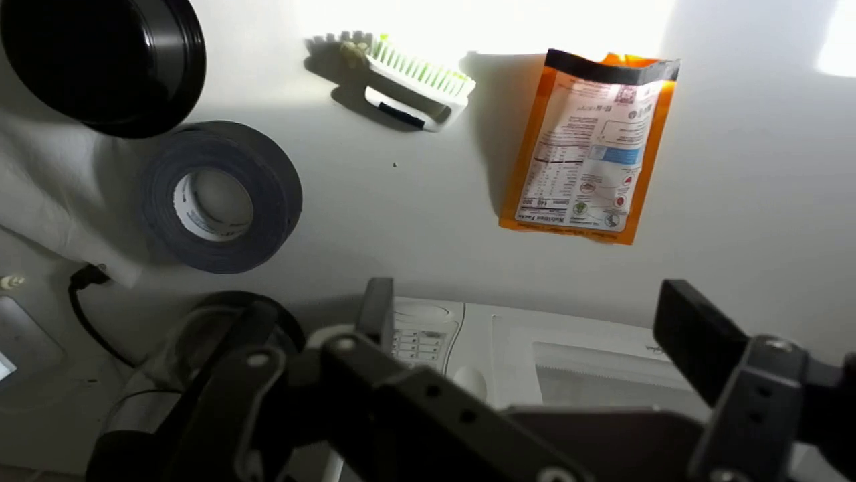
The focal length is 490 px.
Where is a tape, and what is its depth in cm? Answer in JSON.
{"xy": [221, 245], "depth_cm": 50.9}
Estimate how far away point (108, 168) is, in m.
0.529
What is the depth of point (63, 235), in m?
0.559
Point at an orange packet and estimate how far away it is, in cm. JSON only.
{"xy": [580, 176], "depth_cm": 48.0}
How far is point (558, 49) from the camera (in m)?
0.457
